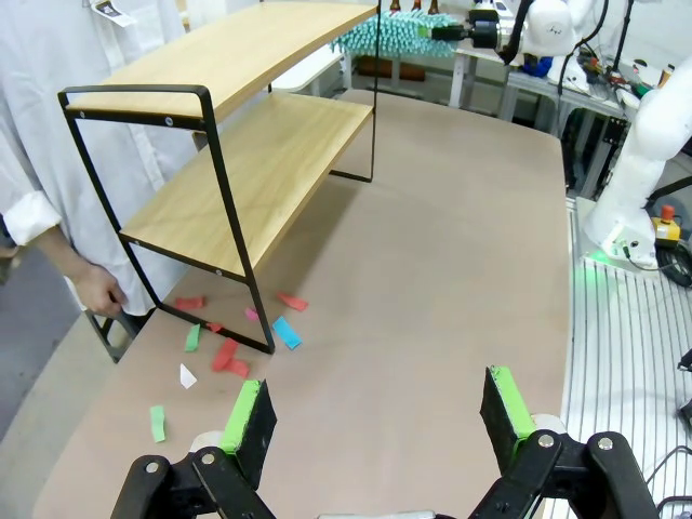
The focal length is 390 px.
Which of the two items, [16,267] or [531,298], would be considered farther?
[16,267]

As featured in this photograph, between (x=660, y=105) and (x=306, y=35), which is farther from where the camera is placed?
(x=660, y=105)

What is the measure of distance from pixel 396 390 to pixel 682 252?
3.066 feet

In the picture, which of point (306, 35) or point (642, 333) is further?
point (642, 333)

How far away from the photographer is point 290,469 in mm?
410

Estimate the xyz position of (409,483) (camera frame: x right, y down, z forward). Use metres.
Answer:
(0.066, 0.249, 0.401)

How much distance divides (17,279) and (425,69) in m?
3.415

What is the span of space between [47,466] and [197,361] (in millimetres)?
1276

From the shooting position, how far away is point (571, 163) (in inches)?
83.87

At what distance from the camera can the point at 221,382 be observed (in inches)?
18.95

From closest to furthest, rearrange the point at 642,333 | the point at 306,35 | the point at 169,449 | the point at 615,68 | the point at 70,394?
the point at 306,35
the point at 169,449
the point at 642,333
the point at 70,394
the point at 615,68

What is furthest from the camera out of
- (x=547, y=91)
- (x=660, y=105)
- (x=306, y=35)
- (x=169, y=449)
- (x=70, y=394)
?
(x=547, y=91)

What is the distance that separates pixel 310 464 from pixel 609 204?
0.828 meters

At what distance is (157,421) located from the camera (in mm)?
437

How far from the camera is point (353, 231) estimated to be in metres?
0.663

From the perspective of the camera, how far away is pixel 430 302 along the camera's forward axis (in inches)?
22.43

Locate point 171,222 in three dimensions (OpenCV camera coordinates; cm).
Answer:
(-22.0, -5.4, 44.5)

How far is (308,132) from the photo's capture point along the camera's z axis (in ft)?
1.884

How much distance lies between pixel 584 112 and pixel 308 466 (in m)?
2.342

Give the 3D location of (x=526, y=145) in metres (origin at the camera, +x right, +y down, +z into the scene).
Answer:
(0.428, -0.298, 0.873)

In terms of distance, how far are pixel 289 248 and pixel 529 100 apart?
2695 mm

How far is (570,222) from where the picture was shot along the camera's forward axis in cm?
91.2

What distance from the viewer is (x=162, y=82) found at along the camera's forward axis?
12.05 inches
